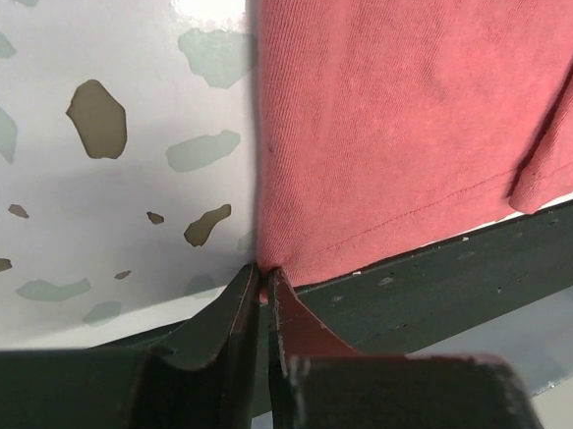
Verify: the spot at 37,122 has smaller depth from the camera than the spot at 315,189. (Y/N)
Y
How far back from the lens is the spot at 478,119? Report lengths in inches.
5.4 in or so.
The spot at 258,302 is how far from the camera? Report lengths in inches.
Roughly 4.1 in.
